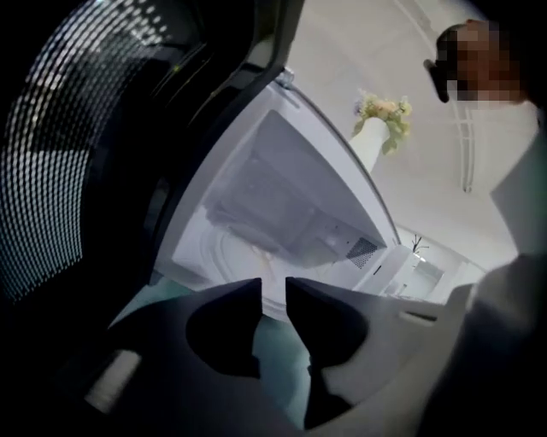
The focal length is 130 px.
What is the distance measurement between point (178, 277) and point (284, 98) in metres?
0.21

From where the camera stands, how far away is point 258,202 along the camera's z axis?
37.9 centimetres

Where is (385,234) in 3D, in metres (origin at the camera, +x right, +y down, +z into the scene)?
(0.187, 0.029, 0.179)

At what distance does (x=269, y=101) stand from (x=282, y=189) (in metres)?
0.29

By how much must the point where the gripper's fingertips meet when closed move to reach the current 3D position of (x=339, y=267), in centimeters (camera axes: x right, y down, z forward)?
(13.3, 5.9, 14.7)

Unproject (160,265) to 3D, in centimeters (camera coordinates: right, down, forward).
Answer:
(-12.0, 5.0, 10.3)

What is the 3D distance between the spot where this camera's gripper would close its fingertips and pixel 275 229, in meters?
0.31

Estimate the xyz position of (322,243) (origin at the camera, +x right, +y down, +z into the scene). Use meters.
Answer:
(0.129, 0.073, 0.339)

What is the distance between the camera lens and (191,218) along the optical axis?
101 millimetres

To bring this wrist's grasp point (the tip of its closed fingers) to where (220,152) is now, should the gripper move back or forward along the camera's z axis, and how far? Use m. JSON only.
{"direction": "back", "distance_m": 0.024}

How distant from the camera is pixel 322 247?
0.33 meters

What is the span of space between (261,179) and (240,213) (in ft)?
0.38

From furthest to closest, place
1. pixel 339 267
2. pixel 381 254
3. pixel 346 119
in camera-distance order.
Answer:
1. pixel 346 119
2. pixel 339 267
3. pixel 381 254

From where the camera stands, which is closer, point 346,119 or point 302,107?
point 302,107

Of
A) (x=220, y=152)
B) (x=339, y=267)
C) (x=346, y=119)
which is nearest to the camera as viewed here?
(x=220, y=152)

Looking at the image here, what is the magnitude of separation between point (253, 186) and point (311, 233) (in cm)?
22.9

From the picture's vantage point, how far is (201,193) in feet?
0.30

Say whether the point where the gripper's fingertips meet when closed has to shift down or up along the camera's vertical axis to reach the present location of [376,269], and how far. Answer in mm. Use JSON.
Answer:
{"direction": "down", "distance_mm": 51}

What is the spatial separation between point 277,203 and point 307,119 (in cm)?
29.9

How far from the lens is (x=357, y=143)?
25.0 cm

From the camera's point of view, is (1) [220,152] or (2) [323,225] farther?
(2) [323,225]

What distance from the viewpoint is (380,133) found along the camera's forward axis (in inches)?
9.32

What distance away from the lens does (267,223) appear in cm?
40.8

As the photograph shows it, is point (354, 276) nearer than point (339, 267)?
Yes

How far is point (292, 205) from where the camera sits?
0.41m

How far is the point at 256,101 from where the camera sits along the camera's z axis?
8.3 cm
